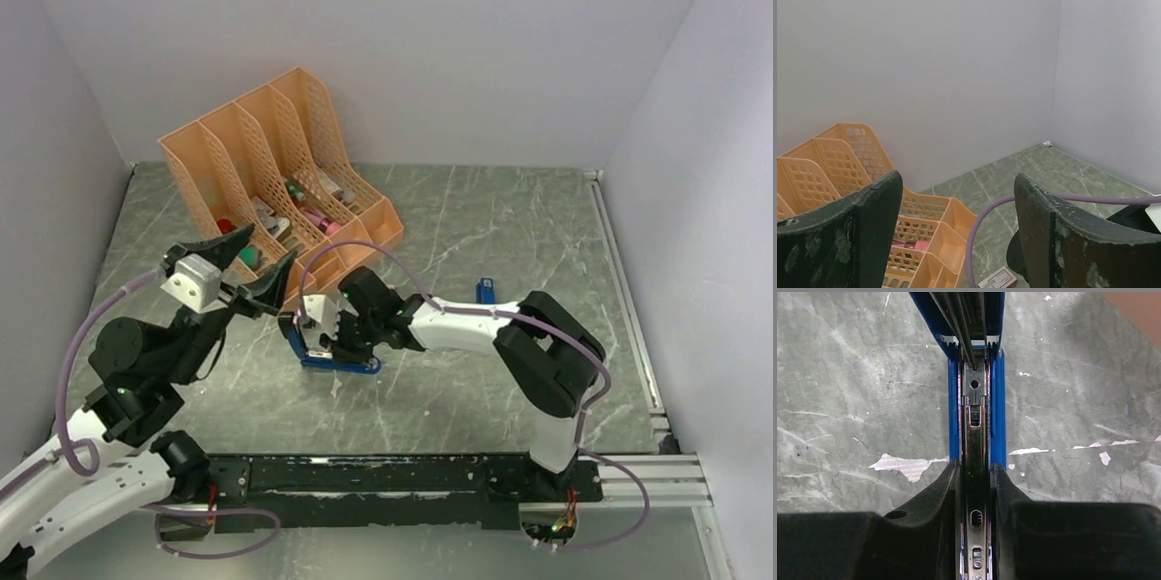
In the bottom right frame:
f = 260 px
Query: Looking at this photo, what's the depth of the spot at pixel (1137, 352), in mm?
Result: It's about 150 millimetres away.
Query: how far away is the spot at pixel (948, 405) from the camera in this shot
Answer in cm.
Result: I'd estimate 16.6 centimetres.
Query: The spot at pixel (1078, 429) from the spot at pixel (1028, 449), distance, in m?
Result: Approximately 0.034 metres.
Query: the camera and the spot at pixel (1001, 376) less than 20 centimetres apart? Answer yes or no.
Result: Yes
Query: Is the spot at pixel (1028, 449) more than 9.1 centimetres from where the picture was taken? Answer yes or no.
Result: Yes
